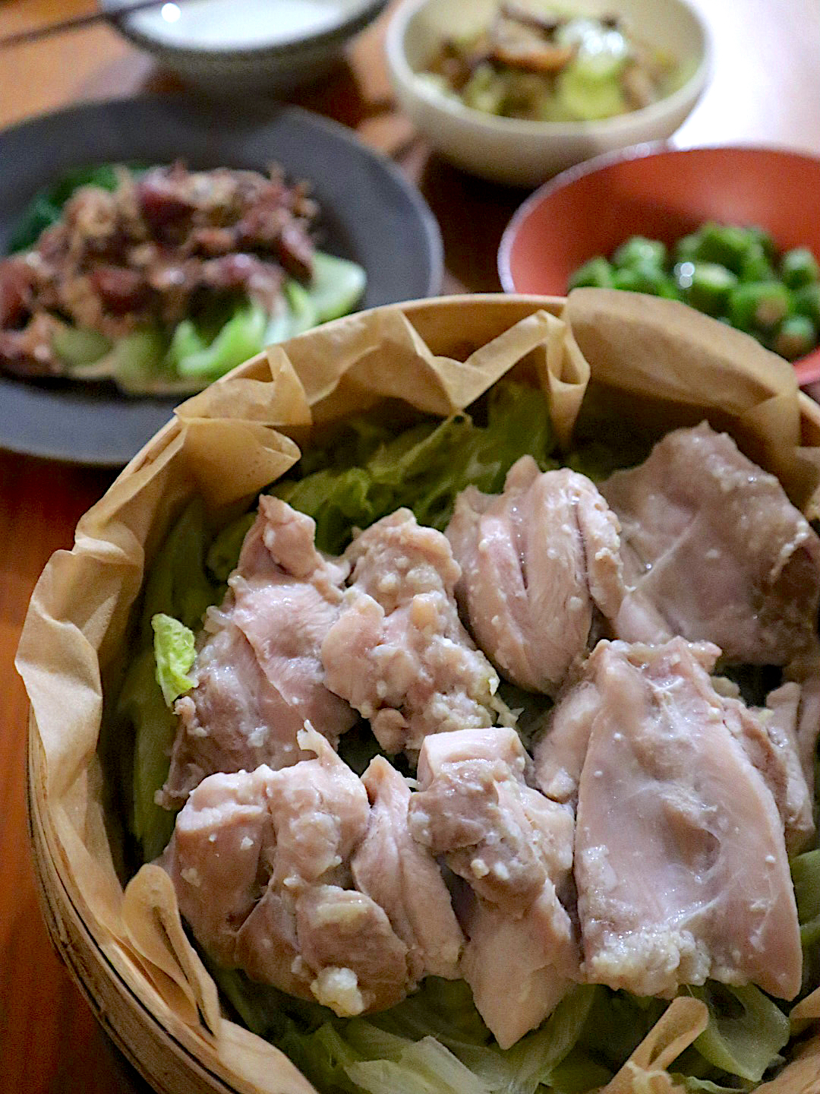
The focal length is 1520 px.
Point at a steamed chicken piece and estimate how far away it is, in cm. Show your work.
Position in the image: (670, 828)
Opposite edges: (615, 644), (716, 979)
Size in pixels = √((716 - 615)² + (979 - 644)²) = 350 px
Physical size ≈ 7.5 cm
Distance = focal length × physical size / size in pixels = 1520 × 7.5 / 350 = 32.6 cm
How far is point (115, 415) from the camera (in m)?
0.484
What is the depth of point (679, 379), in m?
0.393
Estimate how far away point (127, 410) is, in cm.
48.7
